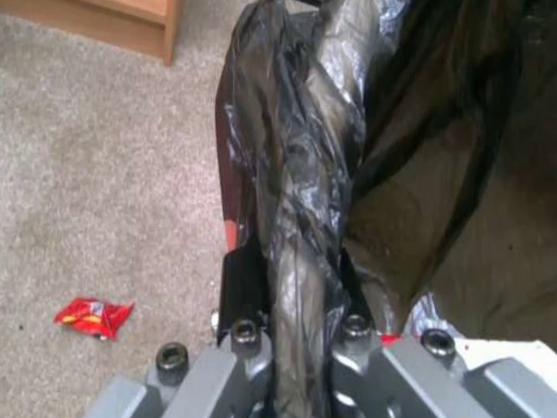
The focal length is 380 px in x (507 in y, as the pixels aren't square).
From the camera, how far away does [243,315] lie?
0.11 m

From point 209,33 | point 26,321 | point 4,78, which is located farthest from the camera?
point 209,33

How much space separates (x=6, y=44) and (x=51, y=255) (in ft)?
1.08

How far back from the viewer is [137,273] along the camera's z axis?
18.18 inches

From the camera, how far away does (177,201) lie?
1.754 feet

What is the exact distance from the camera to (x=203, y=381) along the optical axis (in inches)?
3.24

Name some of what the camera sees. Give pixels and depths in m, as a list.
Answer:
- red wrapper (95, 316): 0.409 m

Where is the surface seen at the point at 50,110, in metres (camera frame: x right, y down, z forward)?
(-0.345, -0.112, 0.546)

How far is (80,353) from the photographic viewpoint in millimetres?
394

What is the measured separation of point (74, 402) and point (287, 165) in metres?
0.37

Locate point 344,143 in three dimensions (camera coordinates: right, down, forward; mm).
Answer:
(20, -15, 121)

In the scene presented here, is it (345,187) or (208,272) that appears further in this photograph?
(208,272)

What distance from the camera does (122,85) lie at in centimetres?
61.8

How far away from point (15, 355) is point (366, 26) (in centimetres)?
42.2

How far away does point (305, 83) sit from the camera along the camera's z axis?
12.4 centimetres

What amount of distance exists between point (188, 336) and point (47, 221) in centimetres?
21.2

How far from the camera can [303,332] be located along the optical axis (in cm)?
10.1

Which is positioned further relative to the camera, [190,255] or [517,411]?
[190,255]
